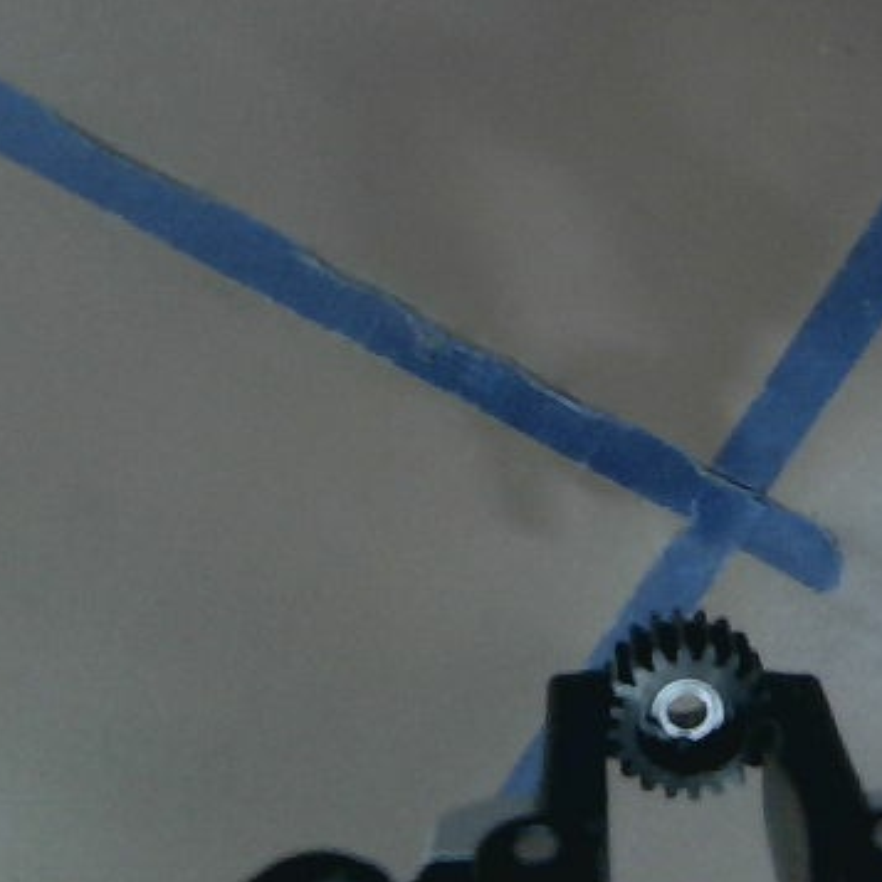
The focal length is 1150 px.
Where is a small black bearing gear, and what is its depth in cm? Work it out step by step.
Location: (683, 673)
Endpoints: (684, 616), (684, 789)
Size in pixels = 789 - 616 = 173 px
True size ~ 2.1 cm
Depth = focal length * true size / size in pixels = 1150 * 2.1 / 173 = 14.0 cm
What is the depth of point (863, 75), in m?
0.156
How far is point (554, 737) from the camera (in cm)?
13.9
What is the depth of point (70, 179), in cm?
16.8
